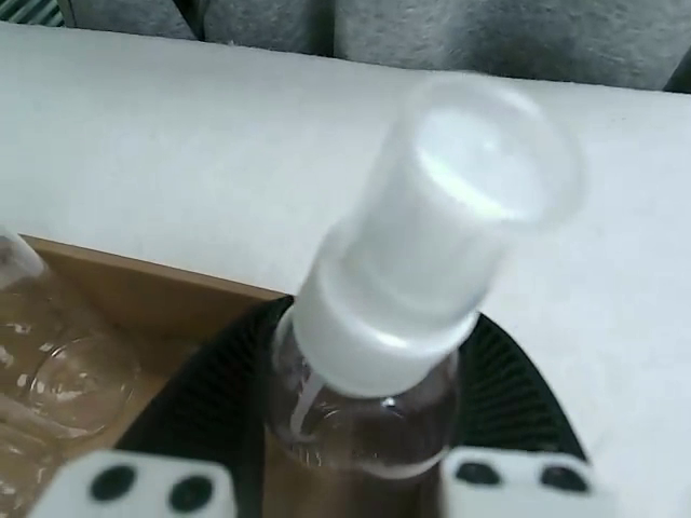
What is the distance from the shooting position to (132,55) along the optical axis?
0.338m

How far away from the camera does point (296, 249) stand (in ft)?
0.814

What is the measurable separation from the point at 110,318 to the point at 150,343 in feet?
0.063

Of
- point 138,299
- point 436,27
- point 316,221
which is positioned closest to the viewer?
point 138,299

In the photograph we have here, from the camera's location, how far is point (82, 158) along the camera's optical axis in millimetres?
288

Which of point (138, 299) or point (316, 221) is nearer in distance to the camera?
point (138, 299)

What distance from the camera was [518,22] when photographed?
0.333 m

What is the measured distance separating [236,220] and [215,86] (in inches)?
4.58

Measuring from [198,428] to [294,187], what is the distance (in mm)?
197

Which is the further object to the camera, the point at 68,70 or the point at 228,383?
the point at 68,70

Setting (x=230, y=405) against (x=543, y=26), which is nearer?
(x=230, y=405)

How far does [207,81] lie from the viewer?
1.064 feet

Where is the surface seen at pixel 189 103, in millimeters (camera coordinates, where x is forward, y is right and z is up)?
(313, -107, 100)

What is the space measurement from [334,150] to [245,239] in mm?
79

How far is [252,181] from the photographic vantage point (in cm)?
27.1

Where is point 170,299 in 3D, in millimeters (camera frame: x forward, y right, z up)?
(184, -70, -15)

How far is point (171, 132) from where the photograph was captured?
0.298m

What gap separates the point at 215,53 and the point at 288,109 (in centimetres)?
8.7

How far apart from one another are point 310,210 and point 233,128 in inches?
3.14

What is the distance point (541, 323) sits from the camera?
0.781ft

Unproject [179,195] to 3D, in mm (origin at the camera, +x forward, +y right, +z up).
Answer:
(269, -97, 35)

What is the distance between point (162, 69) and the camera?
0.333 m

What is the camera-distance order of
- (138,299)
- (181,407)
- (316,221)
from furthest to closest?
(316,221)
(138,299)
(181,407)
